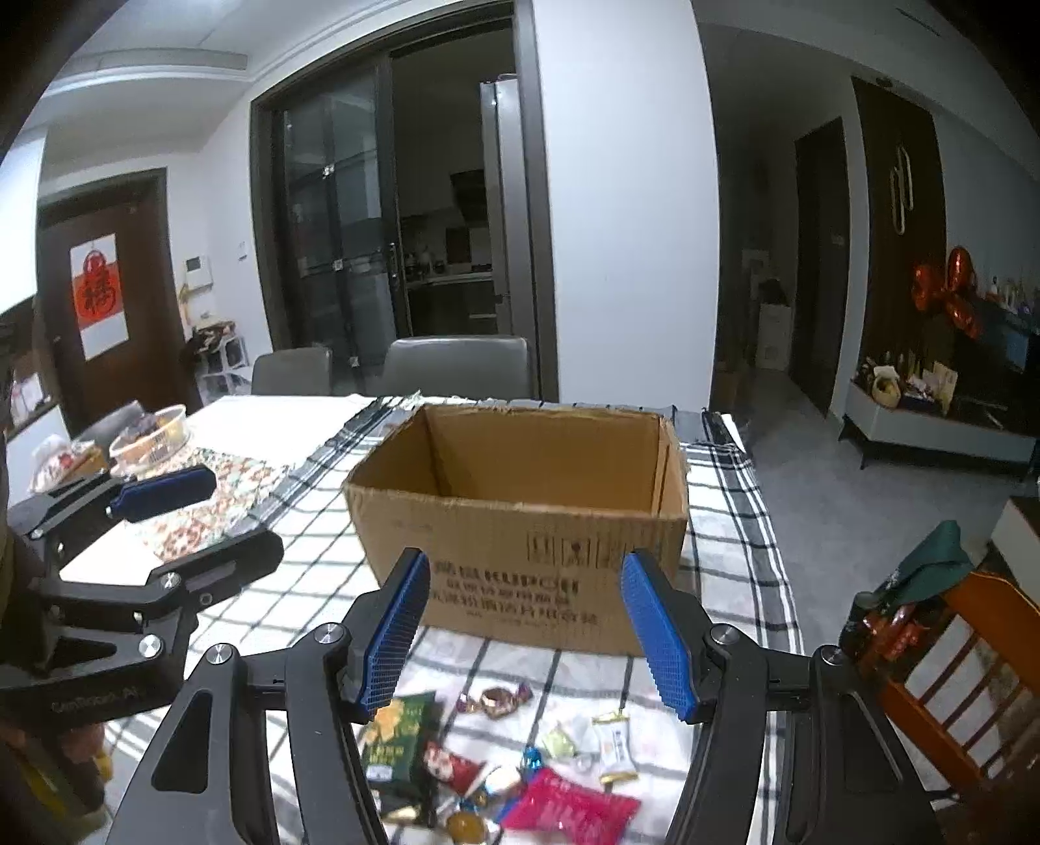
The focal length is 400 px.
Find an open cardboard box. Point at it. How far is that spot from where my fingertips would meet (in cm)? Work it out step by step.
Where the fingertips would meet: pixel (529, 558), depth ≈ 12.9 cm
Open cardboard box: pixel (520, 546), depth ≈ 24.3 cm
Ahead = object depth - fingertip depth = 24.3 - 12.9 = 11.4 cm
Right of the fingertips ≈ -0.4 cm
Down from the fingertips ≈ 2.5 cm
Total distance = sqrt(ahead^2 + right^2 + down^2) = sqrt(11.4^2 + (-0.4)^2 + 2.5^2) = 11.7 cm
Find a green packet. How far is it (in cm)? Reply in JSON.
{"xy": [397, 735], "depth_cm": 21.2}
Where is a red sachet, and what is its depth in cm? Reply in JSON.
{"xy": [452, 767], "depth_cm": 19.6}
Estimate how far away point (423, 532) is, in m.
0.26
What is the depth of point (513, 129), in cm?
120.9
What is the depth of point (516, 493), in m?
0.40
